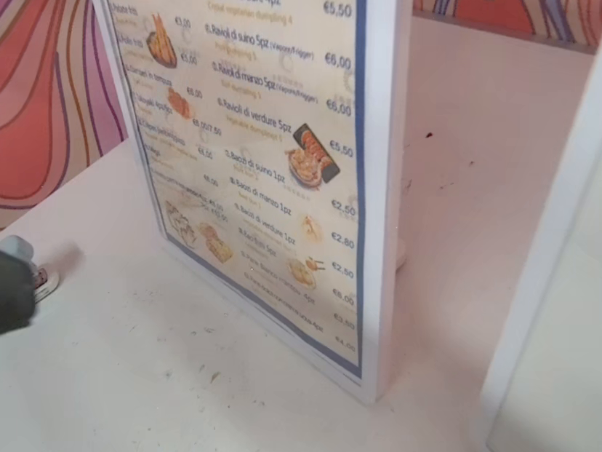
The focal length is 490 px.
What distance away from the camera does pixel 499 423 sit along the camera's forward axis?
24.0 cm

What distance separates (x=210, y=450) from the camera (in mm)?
293

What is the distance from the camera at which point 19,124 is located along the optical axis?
0.53m

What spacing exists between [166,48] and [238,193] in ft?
0.28

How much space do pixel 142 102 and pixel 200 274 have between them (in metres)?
0.13

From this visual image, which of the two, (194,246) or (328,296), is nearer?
(328,296)

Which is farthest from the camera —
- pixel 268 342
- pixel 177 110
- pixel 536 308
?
pixel 268 342

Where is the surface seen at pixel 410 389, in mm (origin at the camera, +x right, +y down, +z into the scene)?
(64, 90, 288)

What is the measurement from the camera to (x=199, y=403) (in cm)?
31.5

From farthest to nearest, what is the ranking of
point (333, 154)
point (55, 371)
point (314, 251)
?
1. point (55, 371)
2. point (314, 251)
3. point (333, 154)

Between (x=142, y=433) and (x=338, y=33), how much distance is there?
254 millimetres

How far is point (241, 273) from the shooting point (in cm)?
33.2

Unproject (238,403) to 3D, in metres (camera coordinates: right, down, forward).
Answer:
(-0.040, 0.105, 0.309)

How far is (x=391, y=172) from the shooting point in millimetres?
208

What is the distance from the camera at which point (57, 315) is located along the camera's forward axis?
396 mm

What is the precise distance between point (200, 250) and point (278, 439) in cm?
13.9

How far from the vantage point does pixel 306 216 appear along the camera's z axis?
259mm

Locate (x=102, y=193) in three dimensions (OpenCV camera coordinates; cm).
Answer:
(-20.0, -3.0, 49.0)

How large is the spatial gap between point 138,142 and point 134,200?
0.451ft

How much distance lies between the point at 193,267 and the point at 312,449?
160mm

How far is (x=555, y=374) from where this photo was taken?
0.652ft

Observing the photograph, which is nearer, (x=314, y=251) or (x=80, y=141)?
(x=314, y=251)

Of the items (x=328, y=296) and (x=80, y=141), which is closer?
(x=328, y=296)
